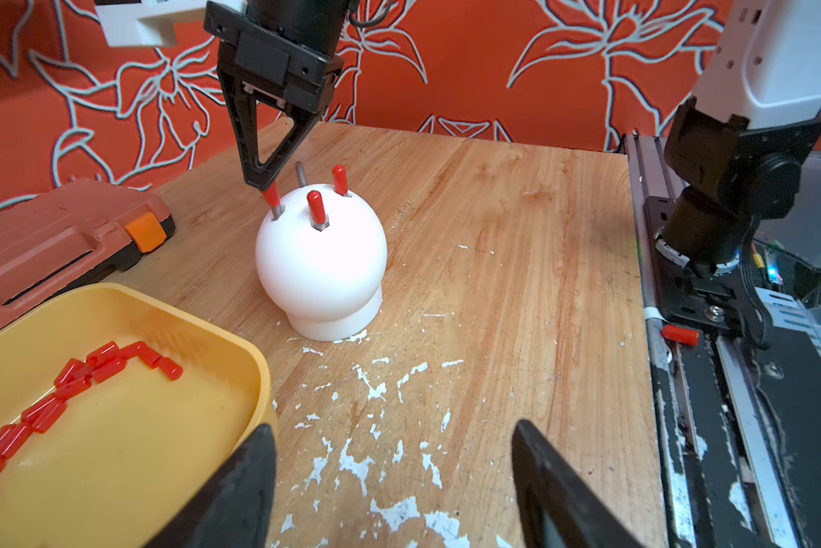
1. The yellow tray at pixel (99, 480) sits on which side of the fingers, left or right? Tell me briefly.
Left, that's it.
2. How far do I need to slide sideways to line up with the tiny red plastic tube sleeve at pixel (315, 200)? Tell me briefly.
55 mm to the left, more or less.
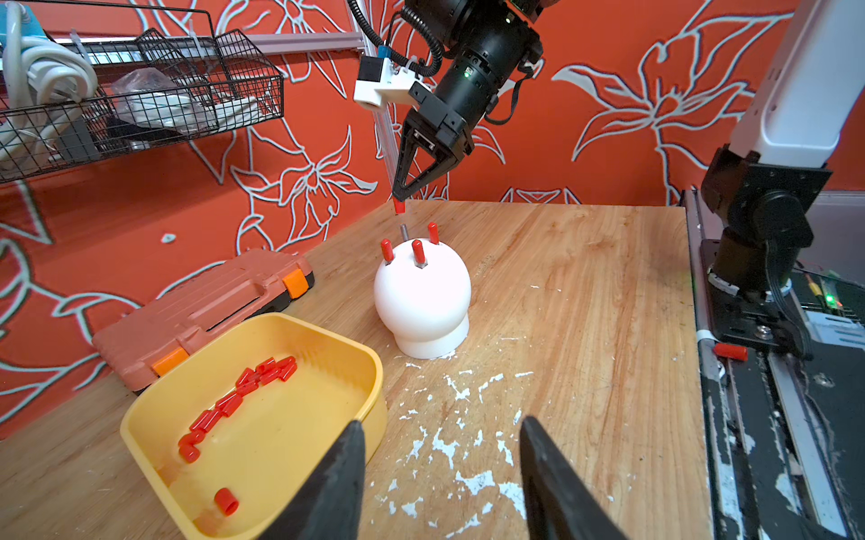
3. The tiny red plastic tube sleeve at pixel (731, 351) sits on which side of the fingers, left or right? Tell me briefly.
Right, that's it.
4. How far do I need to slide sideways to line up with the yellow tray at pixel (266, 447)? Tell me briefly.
173 mm to the left, more or less.
